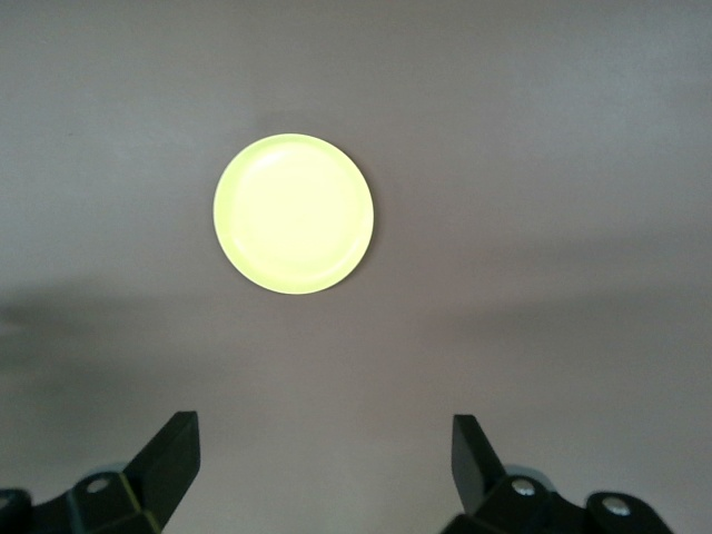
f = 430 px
the yellow plate @ (293, 208) horizontal side vs hand: left
forward reach from the fingertips to the yellow plate @ (293, 208) (millimetres): 358
Up/down (gripper camera) from the gripper's centerline to the yellow plate @ (293, 208): up
